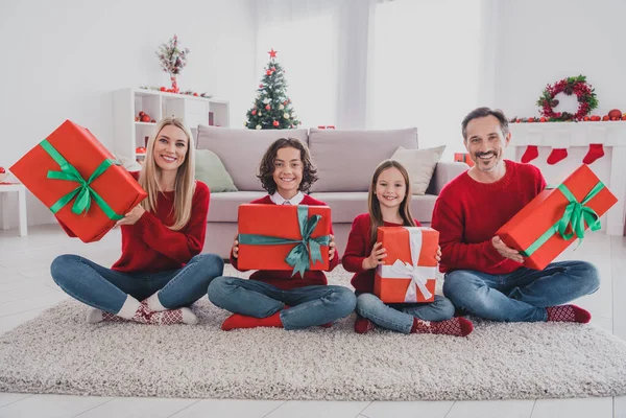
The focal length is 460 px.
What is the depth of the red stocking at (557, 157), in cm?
411.7
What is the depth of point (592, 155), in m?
3.973
